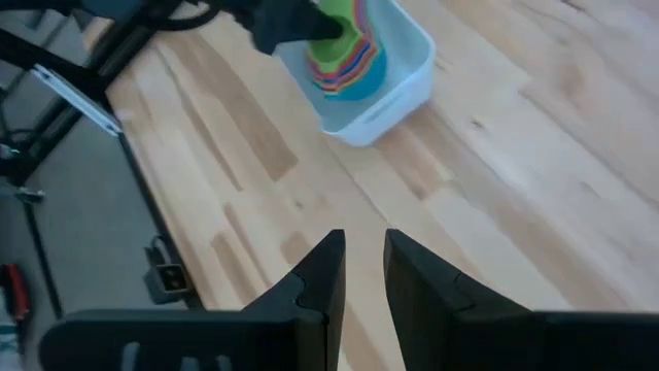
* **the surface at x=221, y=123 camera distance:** 51.5 cm
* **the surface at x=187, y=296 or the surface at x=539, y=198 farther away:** the surface at x=187, y=296
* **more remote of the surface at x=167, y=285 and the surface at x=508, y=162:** the surface at x=167, y=285
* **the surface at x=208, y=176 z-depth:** 50.3 cm
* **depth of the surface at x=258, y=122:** 48.7 cm
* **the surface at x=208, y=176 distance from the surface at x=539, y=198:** 43.1 cm
